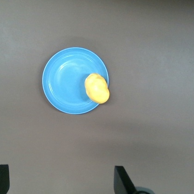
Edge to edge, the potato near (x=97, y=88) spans 6.6 centimeters.
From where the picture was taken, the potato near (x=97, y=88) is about 50.3 centimeters away.
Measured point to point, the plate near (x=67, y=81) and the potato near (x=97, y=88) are 10.5 centimeters apart.
